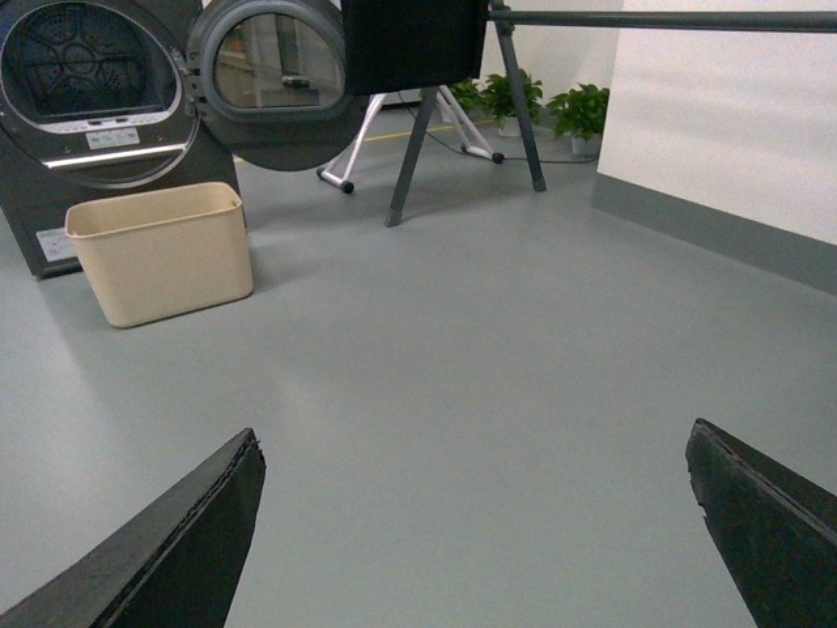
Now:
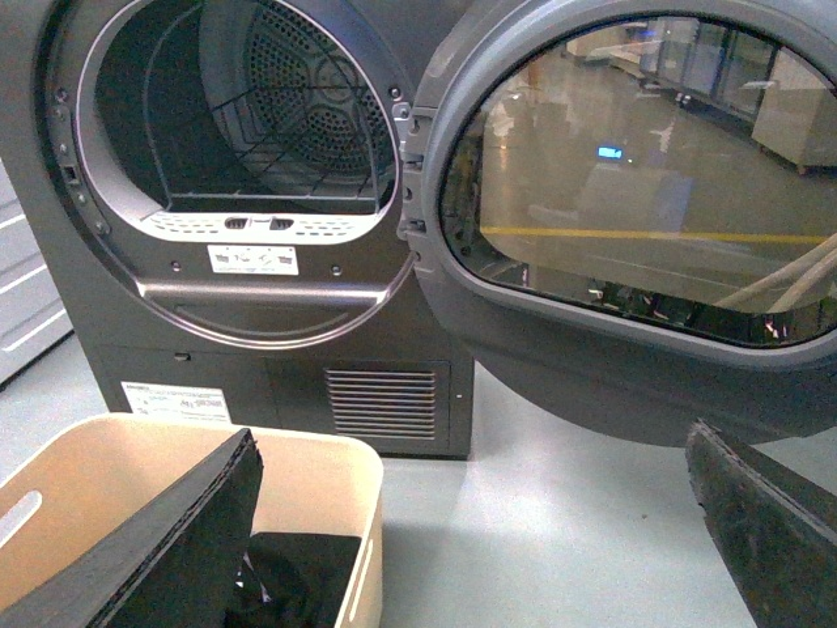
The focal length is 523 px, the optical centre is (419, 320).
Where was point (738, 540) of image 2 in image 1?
on the gripper
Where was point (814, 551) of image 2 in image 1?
on the gripper
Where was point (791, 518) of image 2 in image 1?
on the gripper
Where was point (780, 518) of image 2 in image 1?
on the gripper
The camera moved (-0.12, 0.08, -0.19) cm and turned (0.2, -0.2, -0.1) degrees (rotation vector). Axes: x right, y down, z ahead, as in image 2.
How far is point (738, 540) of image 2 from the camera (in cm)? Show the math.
Same point in image 1: it moves with the camera, so can't triangulate
Depth by eye ~ 8.4 cm
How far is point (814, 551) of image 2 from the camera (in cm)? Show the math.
Same point in image 1: it moves with the camera, so can't triangulate
Depth by eye ~ 7.0 cm
